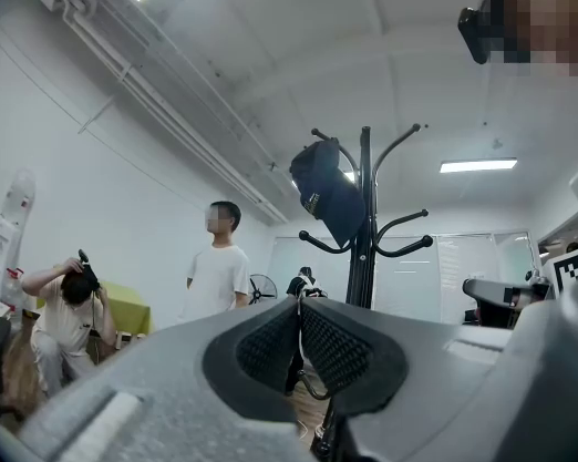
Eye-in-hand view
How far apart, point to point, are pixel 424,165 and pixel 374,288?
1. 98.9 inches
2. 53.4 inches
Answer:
1
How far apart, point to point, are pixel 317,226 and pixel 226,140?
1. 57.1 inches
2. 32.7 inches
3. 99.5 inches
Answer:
3
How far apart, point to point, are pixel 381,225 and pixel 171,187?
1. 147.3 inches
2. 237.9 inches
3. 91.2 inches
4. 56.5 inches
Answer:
1
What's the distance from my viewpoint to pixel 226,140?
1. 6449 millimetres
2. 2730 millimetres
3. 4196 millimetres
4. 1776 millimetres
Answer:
2
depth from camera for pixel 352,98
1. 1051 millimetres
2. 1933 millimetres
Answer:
2
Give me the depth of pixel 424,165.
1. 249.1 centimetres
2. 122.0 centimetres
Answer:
1
